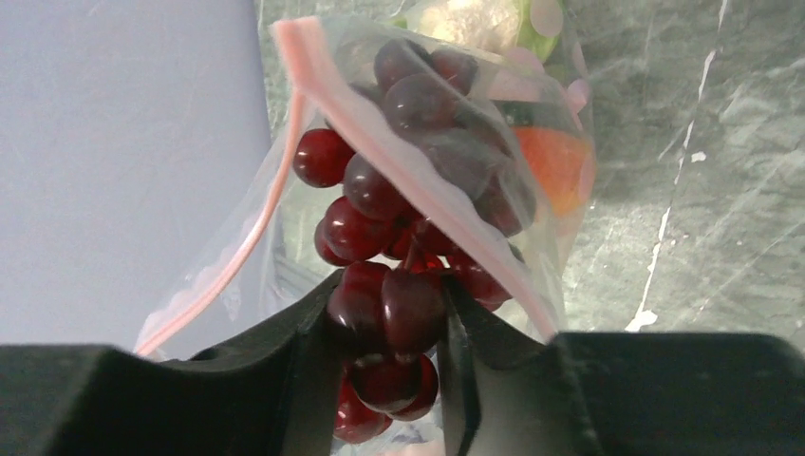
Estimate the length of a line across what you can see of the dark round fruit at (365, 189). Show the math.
True size ≈ 2.2 cm
Edge pixels: (345, 169), (394, 218)
Apparent size = √((394 - 345)² + (218 - 169)²) = 69 px
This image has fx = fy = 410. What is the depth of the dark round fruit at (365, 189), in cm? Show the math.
Depth = focal length · true size / apparent size = 410 · 2.2 / 69 = 13.1 cm
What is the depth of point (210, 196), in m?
0.577
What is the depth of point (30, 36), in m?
0.400
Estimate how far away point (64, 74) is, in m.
0.425
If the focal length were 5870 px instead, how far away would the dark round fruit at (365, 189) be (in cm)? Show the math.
Depth = focal length · true size / apparent size = 5870 · 2.2 / 69 = 187.2 cm
